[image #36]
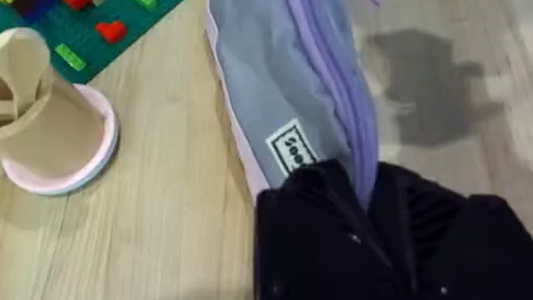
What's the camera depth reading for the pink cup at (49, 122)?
23.9 cm or so.
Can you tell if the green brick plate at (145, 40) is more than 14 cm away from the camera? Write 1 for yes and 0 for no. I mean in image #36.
1
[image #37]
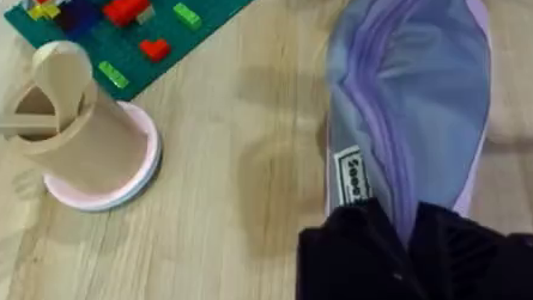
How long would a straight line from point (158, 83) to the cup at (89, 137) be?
roughly 10.3 cm
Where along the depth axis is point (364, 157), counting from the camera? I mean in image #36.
Roughly 17.4 cm.
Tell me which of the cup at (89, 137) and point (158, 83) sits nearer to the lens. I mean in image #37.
the cup at (89, 137)
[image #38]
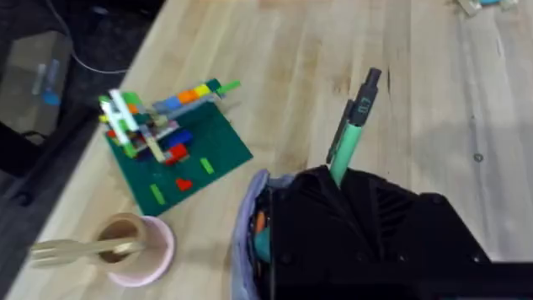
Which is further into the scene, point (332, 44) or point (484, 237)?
Point (332, 44) is the farther one.
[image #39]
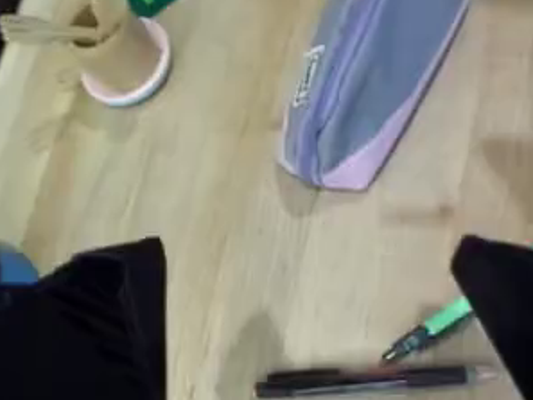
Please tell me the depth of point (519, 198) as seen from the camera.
It's 44.6 cm away.
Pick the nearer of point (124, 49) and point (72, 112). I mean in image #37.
Going with point (72, 112).
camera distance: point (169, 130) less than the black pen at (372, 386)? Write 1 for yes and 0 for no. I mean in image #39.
0
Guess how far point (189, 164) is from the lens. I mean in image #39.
Roughly 50.3 cm from the viewpoint.
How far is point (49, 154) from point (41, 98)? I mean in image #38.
Approximately 30.6 cm.
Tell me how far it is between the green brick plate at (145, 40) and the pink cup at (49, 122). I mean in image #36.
Somewhere around 12.1 cm.
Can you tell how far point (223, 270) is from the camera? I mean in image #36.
Somewhere near 25.8 cm.
